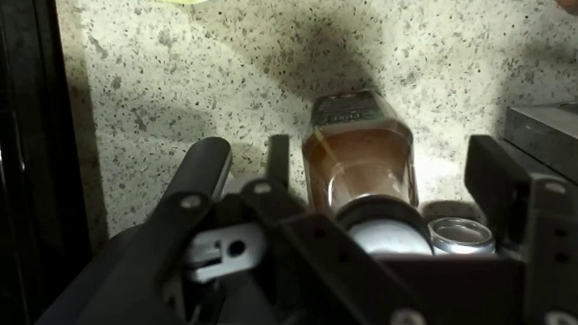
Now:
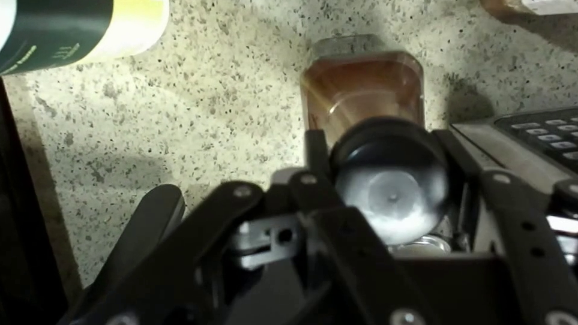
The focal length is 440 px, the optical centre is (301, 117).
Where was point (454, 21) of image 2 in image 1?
[521, 7]
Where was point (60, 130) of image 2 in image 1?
[109, 72]
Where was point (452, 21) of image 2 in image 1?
[519, 7]
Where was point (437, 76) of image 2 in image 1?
[496, 60]
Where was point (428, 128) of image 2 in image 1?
[480, 111]
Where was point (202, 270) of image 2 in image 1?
on the gripper
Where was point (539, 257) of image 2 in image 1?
on the gripper
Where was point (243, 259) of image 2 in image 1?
on the gripper
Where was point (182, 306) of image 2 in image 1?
on the gripper
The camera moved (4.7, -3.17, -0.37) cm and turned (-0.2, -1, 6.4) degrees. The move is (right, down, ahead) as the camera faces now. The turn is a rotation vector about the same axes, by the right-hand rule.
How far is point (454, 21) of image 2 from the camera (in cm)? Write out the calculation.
Match in image 1: (521, 7)
Lens distortion: small
Corrected for the turn = (521, 7) rotated by (0.2, 1, -6.4) degrees = (517, -20)
Shift in x = 517 - 454 = 63 px
Pixels from centre = 517 - 301 = 216 px
Depth = (focal length * move right - pixels from centre * move ahead) / shift = (440 * 4.7 - 216 * (-0.37)) / 63 = (2068 - (-79.92)) / 63 = 2147.92 / 63 = 34.1 cm
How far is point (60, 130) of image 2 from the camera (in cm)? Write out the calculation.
Match in image 1: (109, 72)
Lens distortion: small
Corrected for the turn = (109, 72) rotated by (0.2, 1, -6.4) degrees = (114, 92)
Shift in x = 114 - 60 = 54 px
Pixels from centre = 114 - 301 = -187 px
Depth = (focal length * move right - pixels from centre * move ahead) / shift = (440 * 4.7 - (-187) * (-0.37)) / 54 = (2068 - 69.19) / 54 = 1998.81 / 54 = 37.0 cm
